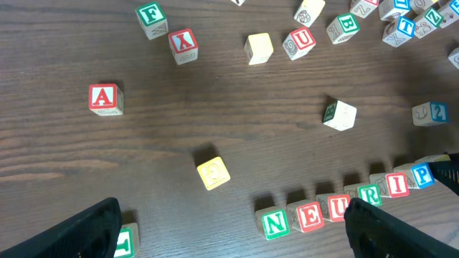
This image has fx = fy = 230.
Q: fingertip offset to the yellow cube located at column 259, row 49 in gripper frame (mm)? A rough figure will do. Answer in a sentence.
Answer: Relative to the jaws and in their own frame, the yellow cube located at column 259, row 49 is 38 millimeters to the right, 30 millimeters up and 257 millimeters forward.
How distant is the blue-faced cube located at column 429, row 112 from the gripper fingertips (mm)? A rough figure will do. Answer in a sentence.
Answer: The distance separating the blue-faced cube located at column 429, row 112 from the fingertips is 389 millimeters.
Tell me which way, left or right, the TCP should go for the yellow-faced cube located at column 214, row 174. Answer in a sentence.
Answer: With the gripper as reference, the yellow-faced cube located at column 214, row 174 sits to the left.
What advance is still needed to bring the fingertips level with the yellow-faced cube located at column 214, row 174 (mm)? A rough figure will do. Answer in a sentence.
Answer: In the pointing direction, the distance still to close between the jaws and the yellow-faced cube located at column 214, row 174 is 149 millimeters.
